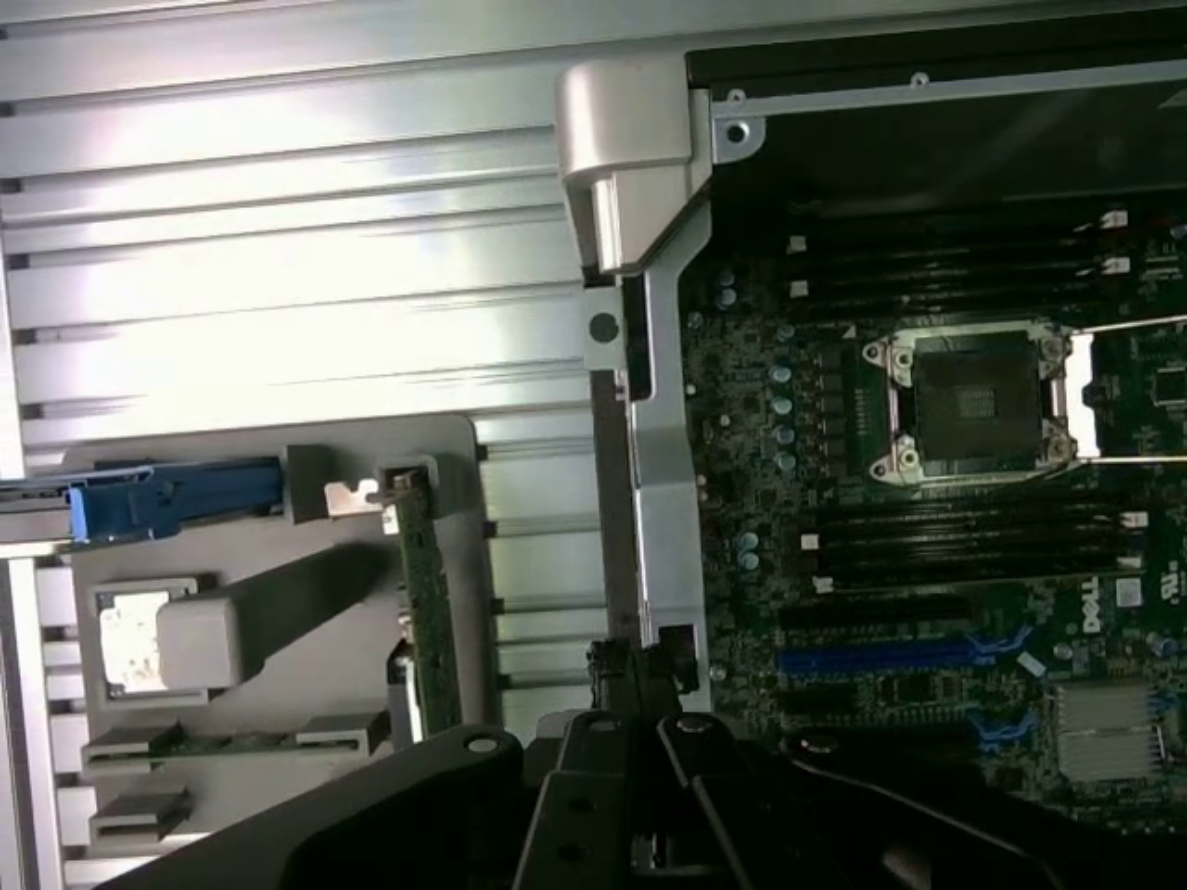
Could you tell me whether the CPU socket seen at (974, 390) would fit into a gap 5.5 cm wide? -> no
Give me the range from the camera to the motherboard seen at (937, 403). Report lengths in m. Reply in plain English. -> In this image, the depth of the motherboard seen at (937, 403) is roughly 0.342 m.
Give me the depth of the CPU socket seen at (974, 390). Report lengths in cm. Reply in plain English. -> In this image, the depth of the CPU socket seen at (974, 390) is roughly 34.2 cm.
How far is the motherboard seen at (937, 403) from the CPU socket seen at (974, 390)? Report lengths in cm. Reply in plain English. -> The estimated distance from the CPU socket seen at (974, 390) to the motherboard seen at (937, 403) is 1.8 cm.
